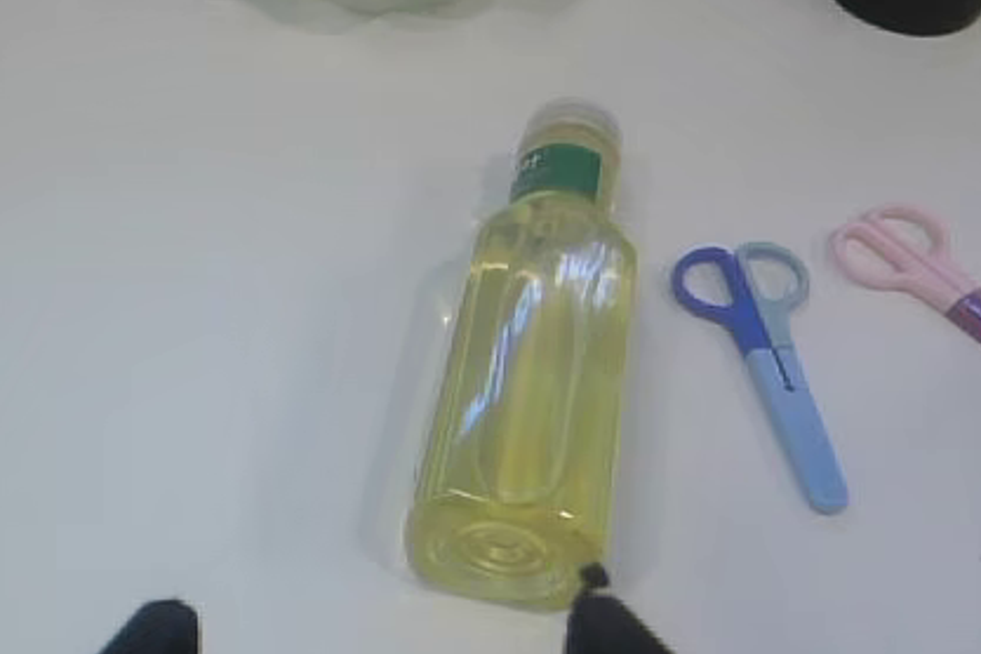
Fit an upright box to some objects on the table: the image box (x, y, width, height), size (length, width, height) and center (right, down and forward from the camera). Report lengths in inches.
yellow bottle: [405, 104, 233, 505], [7.6, 2.3, 2.3], [0.7, 0.1, 16.5] in

